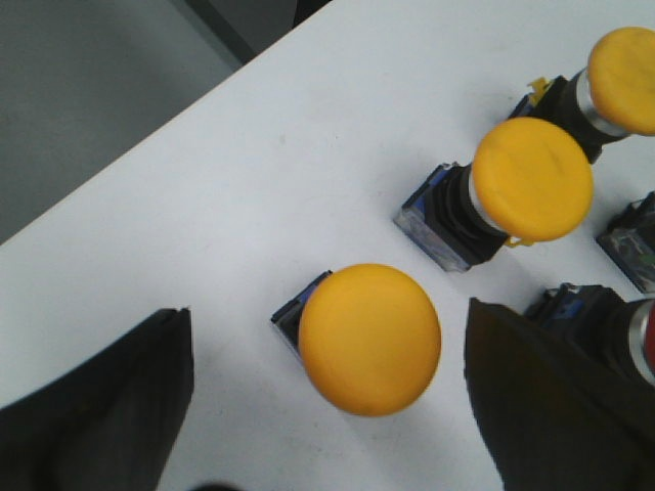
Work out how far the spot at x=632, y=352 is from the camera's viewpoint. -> about 15.7cm
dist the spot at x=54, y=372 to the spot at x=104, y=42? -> about 99.6cm
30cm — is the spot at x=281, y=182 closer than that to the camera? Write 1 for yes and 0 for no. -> 1
